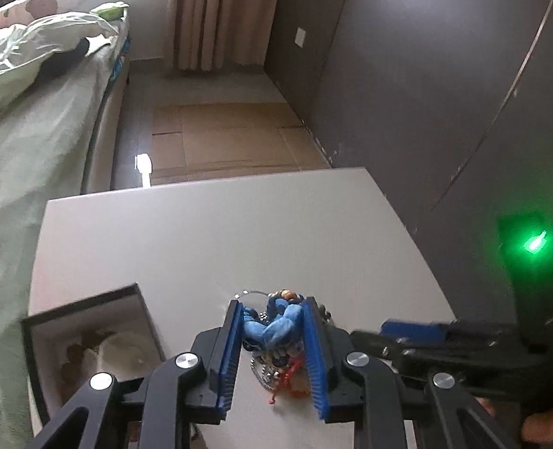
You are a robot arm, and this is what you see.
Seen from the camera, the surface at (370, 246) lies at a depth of 0.328 meters.
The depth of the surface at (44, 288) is 0.212 meters.
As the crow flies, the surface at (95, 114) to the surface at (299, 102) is 1.000 meters.
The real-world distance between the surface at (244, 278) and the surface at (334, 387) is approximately 0.210 meters.
